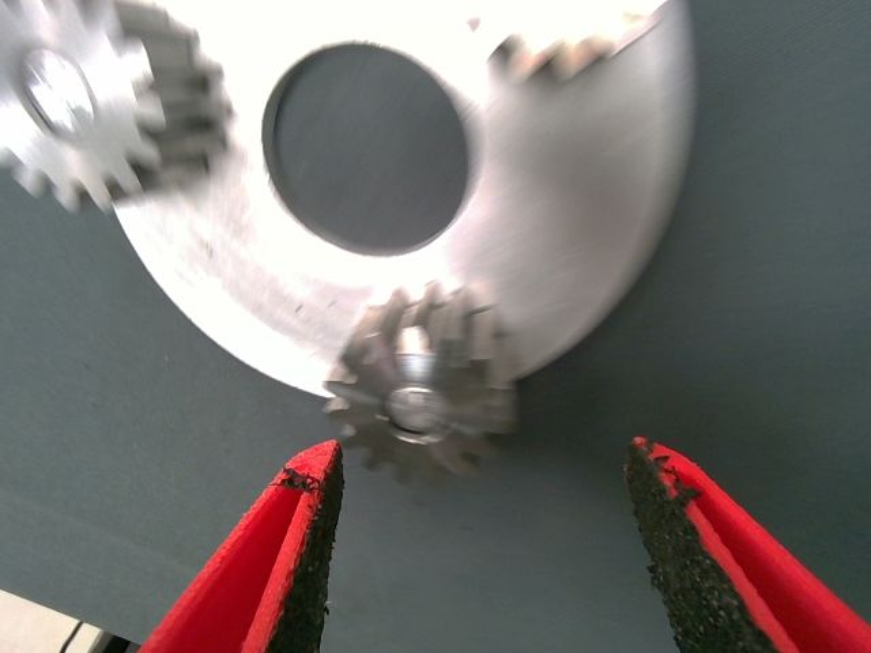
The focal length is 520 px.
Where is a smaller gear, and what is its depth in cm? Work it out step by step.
Location: (422, 387)
Edges: (331, 379), (509, 379)
Span in pixels = 509 − 331 = 178 px
Actual span ≈ 4.0 cm
Distance = focal length × actual span ÷ span in pixels = 520 × 4.0 ÷ 178 = 11.7 cm
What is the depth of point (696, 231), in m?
0.12
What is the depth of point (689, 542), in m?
0.07
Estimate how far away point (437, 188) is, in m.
0.12
